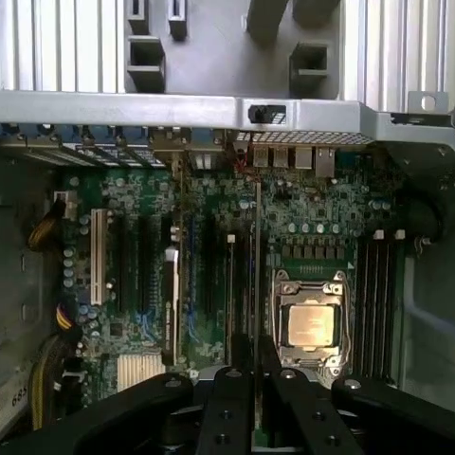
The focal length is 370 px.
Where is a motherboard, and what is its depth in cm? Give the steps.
Pixel: (234, 279)
Edges: (61, 287), (357, 269)
Size in the image = √((357 - 61)² + (287 - 269)²) = 297 px
Actual size ≈ 27.7 cm
Distance from the camera = focal length · actual size / size in the image = 370 · 27.7 / 297 = 34.5 cm
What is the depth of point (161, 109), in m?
0.193
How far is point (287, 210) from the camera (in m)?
0.350
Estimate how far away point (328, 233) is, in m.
0.353
